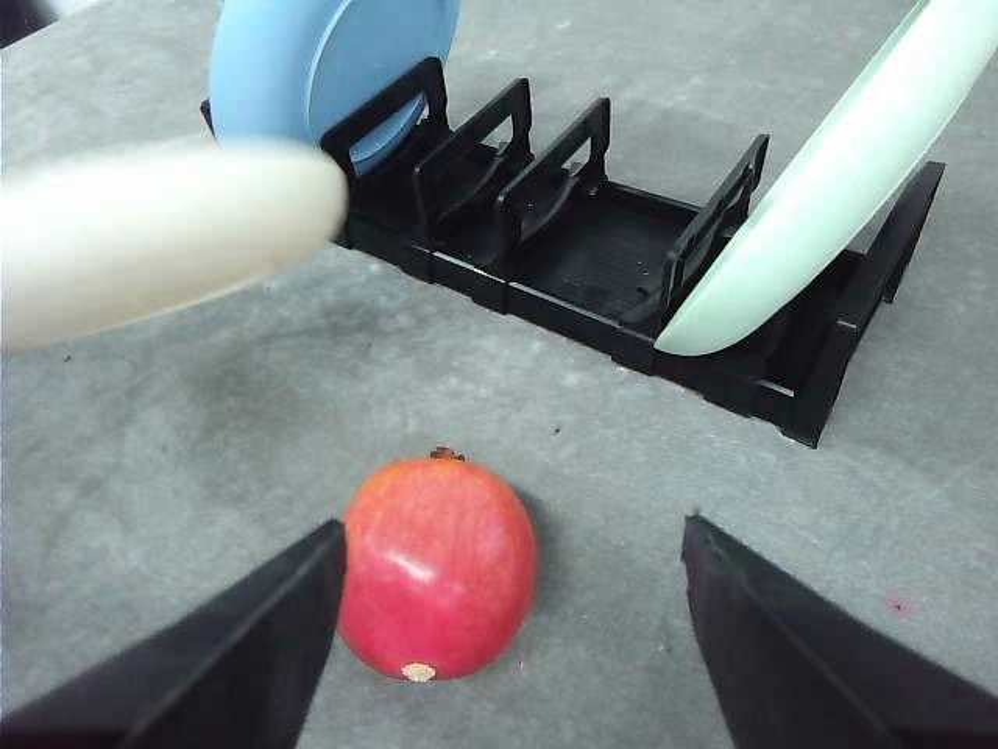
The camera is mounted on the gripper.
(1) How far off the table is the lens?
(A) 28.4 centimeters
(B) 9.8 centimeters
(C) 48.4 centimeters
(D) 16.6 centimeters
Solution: (A)
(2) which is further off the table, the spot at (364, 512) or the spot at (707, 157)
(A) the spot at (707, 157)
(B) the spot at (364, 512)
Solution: (B)
